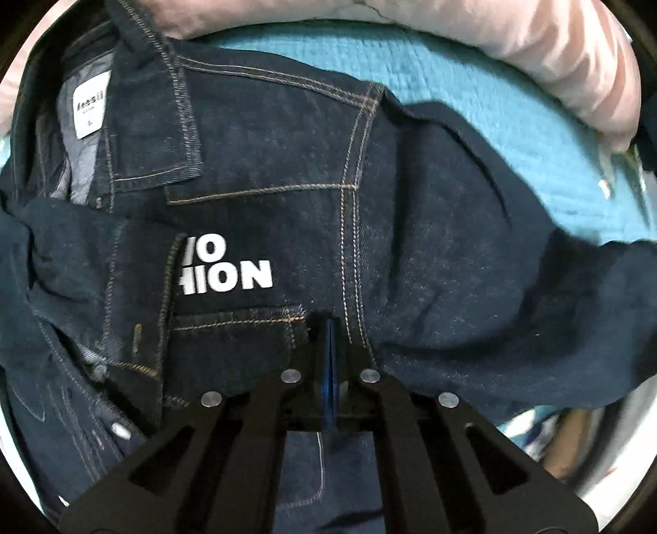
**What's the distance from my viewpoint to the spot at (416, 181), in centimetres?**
13.9 cm

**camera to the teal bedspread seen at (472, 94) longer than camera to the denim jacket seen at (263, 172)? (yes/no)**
yes

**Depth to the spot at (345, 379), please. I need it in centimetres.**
7.8 cm

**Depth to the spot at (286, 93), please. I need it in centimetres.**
13.0 cm

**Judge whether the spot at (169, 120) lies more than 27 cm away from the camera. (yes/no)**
no

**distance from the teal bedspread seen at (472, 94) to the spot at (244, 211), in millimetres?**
227 mm

